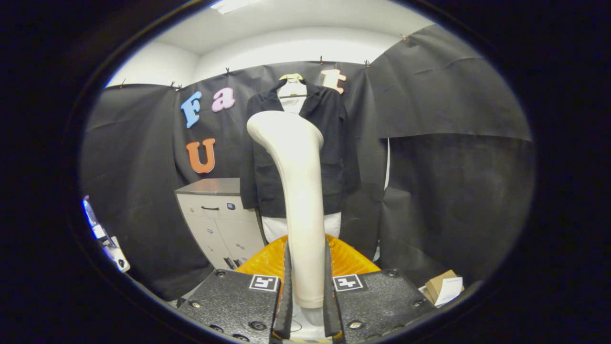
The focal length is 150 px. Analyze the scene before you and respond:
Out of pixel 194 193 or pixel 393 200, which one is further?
pixel 393 200

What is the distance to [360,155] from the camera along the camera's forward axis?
1.081 metres

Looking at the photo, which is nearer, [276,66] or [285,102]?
[285,102]

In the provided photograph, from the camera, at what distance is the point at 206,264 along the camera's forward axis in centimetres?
84.0

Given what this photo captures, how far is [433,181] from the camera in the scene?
0.610 metres

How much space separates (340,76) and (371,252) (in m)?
1.767

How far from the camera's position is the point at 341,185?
0.597 metres

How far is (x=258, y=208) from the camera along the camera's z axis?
632mm

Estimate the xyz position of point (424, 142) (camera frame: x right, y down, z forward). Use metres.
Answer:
(0.615, -0.195, 0.638)

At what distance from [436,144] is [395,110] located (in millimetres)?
346

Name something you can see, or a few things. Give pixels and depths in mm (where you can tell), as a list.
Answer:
- dark jacket (330,143): 587 mm
- white garment (291,93): 580 mm
- cream garment steamer (298,190)
- small cardboard box (444,285)
- grey drawer cabinet (215,215): 642 mm

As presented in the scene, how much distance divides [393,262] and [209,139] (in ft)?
6.131

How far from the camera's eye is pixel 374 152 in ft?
3.439

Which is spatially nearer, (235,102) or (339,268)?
(339,268)

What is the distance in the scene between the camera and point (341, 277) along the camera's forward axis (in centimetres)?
6.8

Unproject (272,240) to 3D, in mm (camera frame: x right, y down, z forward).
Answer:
(-163, 336, 608)

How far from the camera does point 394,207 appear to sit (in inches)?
39.12

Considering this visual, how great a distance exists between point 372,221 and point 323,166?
858mm
